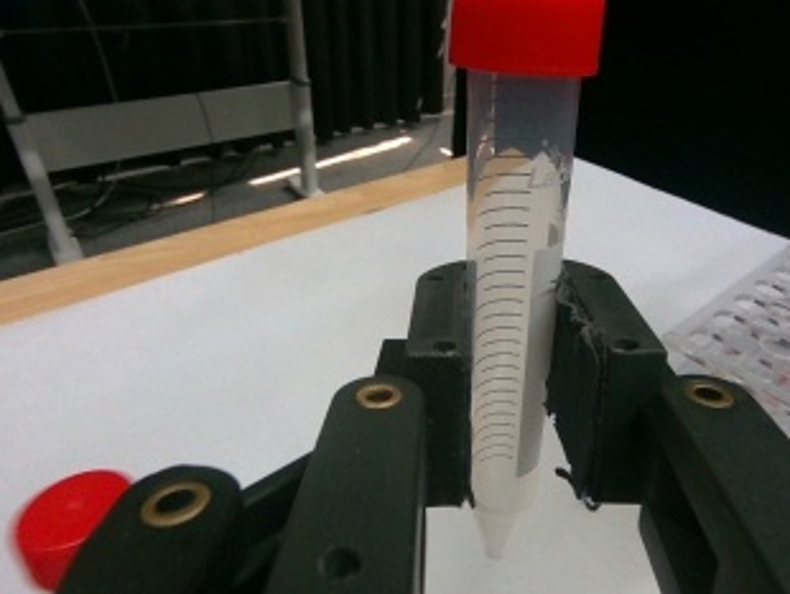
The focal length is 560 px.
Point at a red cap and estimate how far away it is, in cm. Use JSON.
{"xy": [526, 29], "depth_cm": 6.6}
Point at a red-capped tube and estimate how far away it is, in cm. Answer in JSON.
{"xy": [518, 240], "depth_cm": 7.9}
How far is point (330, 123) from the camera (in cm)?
235.1
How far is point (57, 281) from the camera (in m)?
0.418
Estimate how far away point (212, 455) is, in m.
0.274
